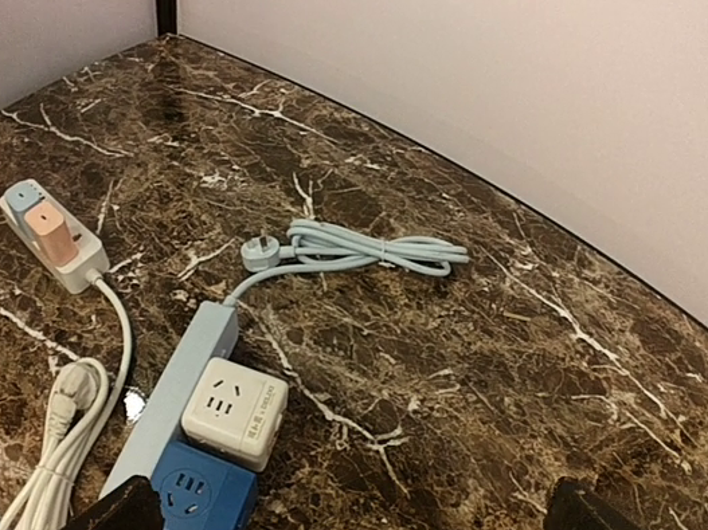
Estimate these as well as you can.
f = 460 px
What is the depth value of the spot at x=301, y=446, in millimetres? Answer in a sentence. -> The spot at x=301, y=446 sits 326 millimetres from the camera.
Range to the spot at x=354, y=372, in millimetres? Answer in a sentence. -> The spot at x=354, y=372 is at a depth of 374 millimetres.
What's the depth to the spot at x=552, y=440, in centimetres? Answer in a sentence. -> Seen from the camera, the spot at x=552, y=440 lies at a depth of 35.8 centimetres.
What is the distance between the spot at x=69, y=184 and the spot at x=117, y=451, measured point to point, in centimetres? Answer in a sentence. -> Going straight from the spot at x=69, y=184 to the spot at x=117, y=451 covers 32.4 centimetres.
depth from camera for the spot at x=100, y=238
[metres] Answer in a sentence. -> The camera sees the spot at x=100, y=238 at a depth of 0.417 metres.
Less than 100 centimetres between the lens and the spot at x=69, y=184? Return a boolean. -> True
